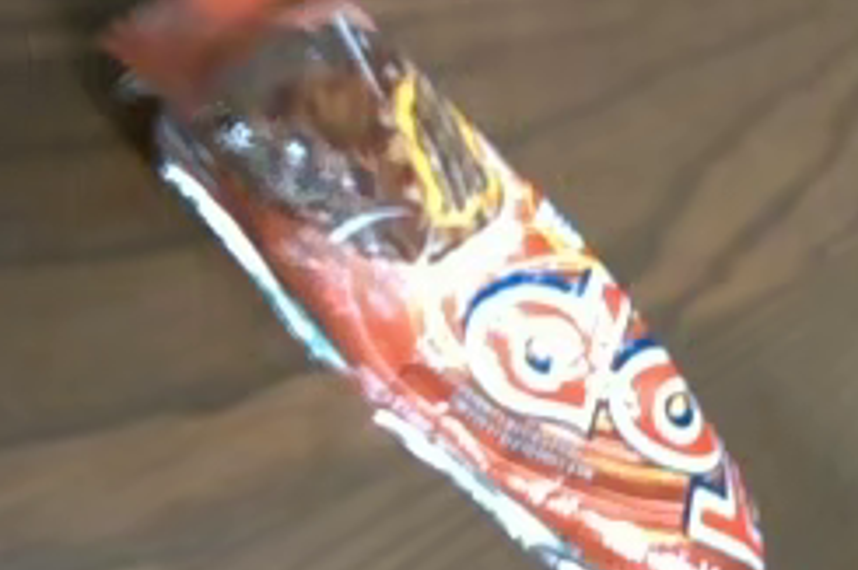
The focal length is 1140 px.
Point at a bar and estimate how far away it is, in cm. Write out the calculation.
Pixel: (513, 372)
Edge pixels: (371, 411), (569, 228)
Apparent size = √((569 − 371)² + (411 − 228)²) = 270 px
Actual size ≈ 4.7 cm
Depth = focal length × actual size / apparent size = 1140 × 4.7 / 270 = 19.8 cm
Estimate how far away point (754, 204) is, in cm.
29.1
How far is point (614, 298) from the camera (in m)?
0.214
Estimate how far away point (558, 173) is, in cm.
23.8
